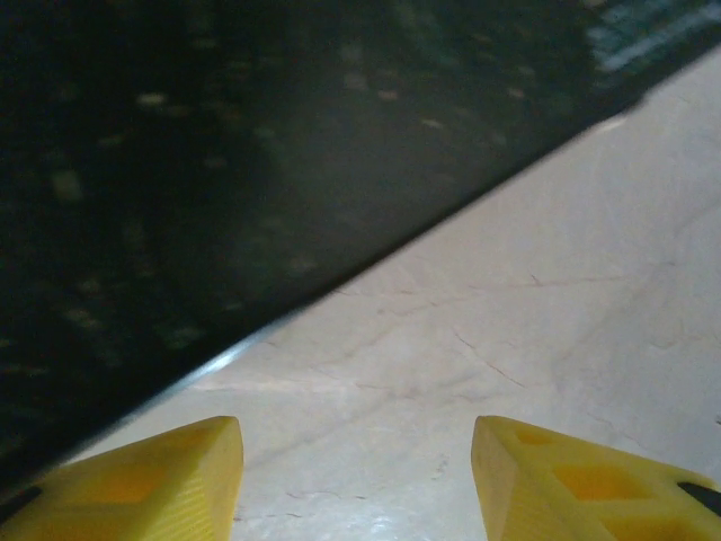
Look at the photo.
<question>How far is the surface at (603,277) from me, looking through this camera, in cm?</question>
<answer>20.5 cm</answer>
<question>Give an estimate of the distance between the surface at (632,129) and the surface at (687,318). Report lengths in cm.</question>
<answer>13.2 cm</answer>
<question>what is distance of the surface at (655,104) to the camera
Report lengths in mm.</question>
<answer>185 mm</answer>
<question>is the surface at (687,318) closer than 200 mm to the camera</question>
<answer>no</answer>
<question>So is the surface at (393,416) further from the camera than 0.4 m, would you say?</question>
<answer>no</answer>
